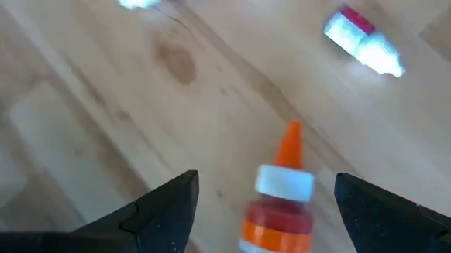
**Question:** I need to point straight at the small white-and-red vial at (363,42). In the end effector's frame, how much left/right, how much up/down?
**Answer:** right: 5.1 cm / up: 5.9 cm

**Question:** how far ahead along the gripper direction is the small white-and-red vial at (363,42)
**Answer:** 4.8 cm

